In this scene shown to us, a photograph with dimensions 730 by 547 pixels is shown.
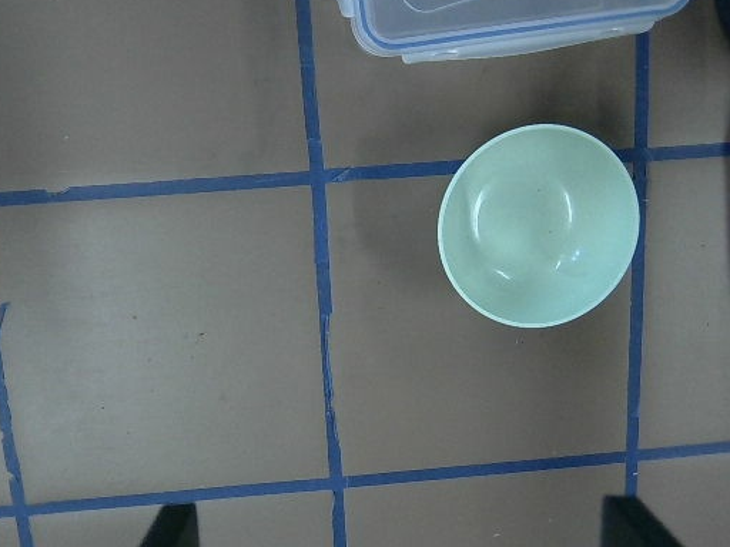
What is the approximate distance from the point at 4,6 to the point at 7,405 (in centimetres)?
28.5

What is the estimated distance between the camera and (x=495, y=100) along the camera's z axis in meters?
0.478

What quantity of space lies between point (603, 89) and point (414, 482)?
33.1cm

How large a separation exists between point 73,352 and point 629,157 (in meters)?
0.435

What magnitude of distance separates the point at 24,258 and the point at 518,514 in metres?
0.429

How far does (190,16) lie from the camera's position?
449 mm

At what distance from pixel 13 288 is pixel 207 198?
0.155m

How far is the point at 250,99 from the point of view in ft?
1.518

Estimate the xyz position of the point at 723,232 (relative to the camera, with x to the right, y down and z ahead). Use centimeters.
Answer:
(27.2, -3.1, 51.0)

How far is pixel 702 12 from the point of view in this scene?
0.478 metres

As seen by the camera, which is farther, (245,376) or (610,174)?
(245,376)

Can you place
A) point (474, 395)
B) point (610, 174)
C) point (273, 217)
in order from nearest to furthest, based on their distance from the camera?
1. point (610, 174)
2. point (273, 217)
3. point (474, 395)

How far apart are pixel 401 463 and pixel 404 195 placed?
0.211 metres

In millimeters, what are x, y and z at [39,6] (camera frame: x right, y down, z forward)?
(-219, -180, 440)

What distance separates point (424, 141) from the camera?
1.572 feet

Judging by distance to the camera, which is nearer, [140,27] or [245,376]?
[140,27]

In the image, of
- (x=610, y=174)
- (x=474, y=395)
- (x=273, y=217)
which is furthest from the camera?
(x=474, y=395)

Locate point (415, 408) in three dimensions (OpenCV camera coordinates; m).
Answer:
(0.039, 0.105, 0.517)

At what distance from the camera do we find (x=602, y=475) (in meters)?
0.541

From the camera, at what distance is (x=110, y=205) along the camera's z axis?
46.8 cm

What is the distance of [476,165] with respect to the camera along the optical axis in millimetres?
466

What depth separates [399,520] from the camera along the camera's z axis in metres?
0.534
